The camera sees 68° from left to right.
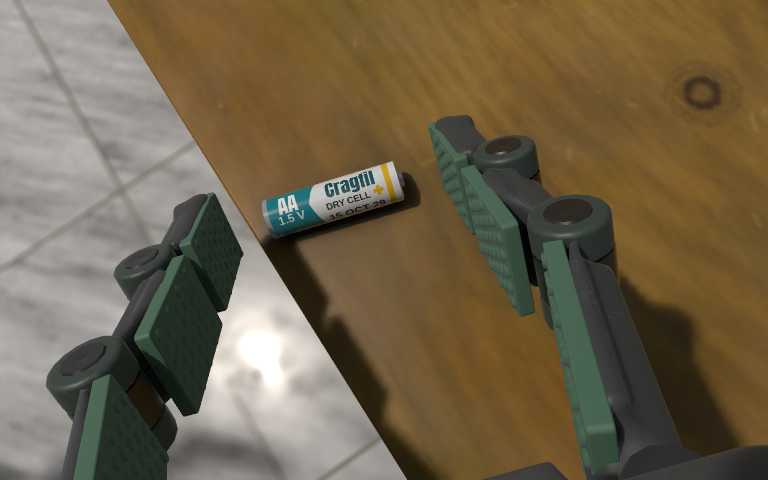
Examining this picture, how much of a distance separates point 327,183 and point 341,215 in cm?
1.2

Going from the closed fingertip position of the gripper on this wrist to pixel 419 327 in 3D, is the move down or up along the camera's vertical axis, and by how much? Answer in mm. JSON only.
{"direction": "down", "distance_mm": 36}

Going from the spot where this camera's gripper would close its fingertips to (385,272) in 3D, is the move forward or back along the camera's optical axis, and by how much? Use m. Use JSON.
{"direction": "forward", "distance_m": 0.032}

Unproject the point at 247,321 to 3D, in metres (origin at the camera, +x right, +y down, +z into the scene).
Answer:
(-0.147, 0.088, 0.618)

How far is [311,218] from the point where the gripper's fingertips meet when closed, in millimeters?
31

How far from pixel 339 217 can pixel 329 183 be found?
0.012 metres

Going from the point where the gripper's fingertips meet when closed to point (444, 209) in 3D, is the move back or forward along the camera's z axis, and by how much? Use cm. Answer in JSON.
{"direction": "forward", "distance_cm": 3.6}

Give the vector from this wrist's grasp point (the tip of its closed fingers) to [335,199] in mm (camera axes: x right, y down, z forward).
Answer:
(-2, -7, 27)

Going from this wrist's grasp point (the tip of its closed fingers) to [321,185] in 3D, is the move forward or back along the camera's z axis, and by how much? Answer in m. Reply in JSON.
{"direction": "forward", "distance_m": 0.030}

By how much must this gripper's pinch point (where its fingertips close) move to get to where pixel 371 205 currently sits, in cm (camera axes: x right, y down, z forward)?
(1.0, -0.5, 3.0)

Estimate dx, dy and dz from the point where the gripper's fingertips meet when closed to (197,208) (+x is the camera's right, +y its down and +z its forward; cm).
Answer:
(-4.1, -0.3, 0.2)

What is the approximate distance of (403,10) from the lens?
23.1 centimetres

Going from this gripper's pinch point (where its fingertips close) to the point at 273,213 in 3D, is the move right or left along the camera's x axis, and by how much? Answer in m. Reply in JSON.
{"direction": "left", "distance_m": 0.023}

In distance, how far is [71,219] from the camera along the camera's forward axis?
2.223 ft

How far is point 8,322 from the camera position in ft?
2.134

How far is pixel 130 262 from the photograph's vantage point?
0.488 ft

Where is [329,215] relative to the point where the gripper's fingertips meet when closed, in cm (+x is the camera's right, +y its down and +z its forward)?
(-0.4, -0.2, 3.0)

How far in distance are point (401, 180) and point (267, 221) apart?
49mm

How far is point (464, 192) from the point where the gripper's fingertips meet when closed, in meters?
0.040

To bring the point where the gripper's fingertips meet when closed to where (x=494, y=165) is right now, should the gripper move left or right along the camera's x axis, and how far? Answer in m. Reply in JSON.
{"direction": "right", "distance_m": 0.042}
